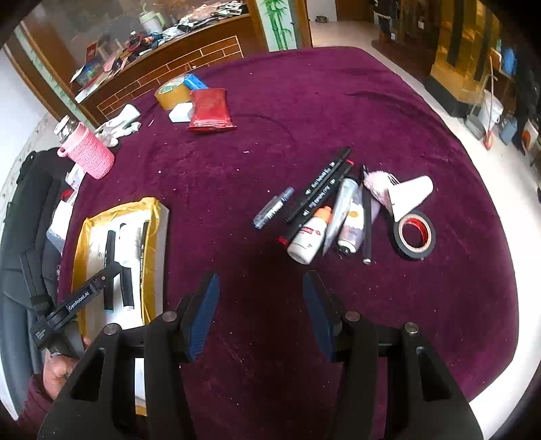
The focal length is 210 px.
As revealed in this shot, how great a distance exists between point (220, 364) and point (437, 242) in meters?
0.30

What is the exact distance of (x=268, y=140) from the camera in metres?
0.31

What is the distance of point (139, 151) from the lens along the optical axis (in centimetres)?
38.8

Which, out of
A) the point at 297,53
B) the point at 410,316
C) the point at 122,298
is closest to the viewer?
the point at 410,316

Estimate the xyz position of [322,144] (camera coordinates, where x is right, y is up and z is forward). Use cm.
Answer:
(9.3, 11.6, 28.8)

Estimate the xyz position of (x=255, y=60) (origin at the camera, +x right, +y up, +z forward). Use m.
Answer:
(-0.012, 0.464, 0.466)

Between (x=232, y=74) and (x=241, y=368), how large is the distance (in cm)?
61.4

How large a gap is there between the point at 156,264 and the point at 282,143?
24.8 centimetres

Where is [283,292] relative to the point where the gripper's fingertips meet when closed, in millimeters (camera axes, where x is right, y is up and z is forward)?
(24, -40, 86)

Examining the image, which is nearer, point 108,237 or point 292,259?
point 292,259

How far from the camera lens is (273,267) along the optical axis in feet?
0.75

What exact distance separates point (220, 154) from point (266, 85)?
0.22m

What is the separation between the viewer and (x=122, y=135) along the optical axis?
17.40 inches

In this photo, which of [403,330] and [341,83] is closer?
[403,330]

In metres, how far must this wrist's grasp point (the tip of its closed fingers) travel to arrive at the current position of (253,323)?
0.11

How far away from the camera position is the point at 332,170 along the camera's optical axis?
249 millimetres

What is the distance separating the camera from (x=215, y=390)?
0.585 ft

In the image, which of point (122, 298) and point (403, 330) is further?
point (122, 298)

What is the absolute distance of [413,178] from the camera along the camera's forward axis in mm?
232

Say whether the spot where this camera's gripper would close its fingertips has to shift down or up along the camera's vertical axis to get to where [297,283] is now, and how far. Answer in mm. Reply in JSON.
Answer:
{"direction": "down", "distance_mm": 30}

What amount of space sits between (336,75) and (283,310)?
1.577 ft

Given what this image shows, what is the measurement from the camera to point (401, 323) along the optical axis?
0.552 ft

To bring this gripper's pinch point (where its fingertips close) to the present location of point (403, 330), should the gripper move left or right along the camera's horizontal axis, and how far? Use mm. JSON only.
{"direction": "right", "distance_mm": 58}

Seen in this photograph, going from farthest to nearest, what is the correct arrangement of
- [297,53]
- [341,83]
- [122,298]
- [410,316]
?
[297,53] > [341,83] > [122,298] > [410,316]

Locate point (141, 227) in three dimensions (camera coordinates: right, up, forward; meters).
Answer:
(-0.174, -0.008, 0.273)

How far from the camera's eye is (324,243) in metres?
0.22

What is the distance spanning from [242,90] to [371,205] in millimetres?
370
